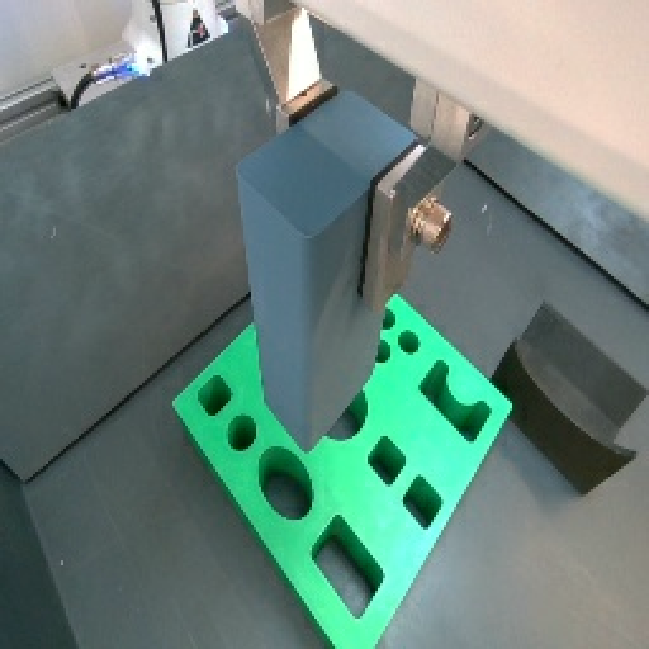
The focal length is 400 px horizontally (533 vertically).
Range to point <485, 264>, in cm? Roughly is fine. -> 52
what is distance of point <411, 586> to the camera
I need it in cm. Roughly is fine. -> 35
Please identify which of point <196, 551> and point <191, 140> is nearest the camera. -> point <196, 551>
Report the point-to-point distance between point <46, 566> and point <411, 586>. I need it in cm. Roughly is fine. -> 32
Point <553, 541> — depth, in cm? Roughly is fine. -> 37
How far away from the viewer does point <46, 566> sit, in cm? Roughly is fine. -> 35
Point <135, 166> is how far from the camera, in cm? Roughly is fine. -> 38
